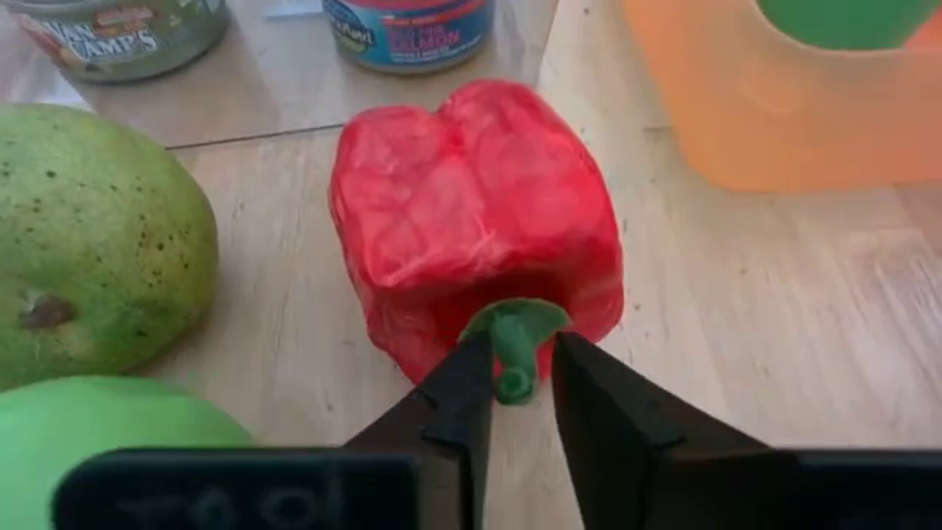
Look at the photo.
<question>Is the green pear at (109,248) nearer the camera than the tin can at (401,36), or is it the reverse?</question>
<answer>the green pear</answer>
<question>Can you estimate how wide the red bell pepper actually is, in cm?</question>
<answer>around 5.7 centimeters</answer>
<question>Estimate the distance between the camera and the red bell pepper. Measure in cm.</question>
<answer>around 9.7 centimeters</answer>
